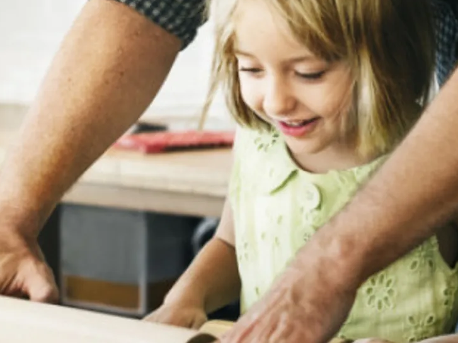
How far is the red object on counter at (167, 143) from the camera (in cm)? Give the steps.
Edges: (114, 145), (234, 137)
True size: about 17.5 cm
Size in pixels = sqrt((234 - 114)^2 + (145 - 137)^2) = 120 px
Focal length: about 1790 px
Distance = focal length * true size / size in pixels = 1790 * 17.5 / 120 = 261.0 cm
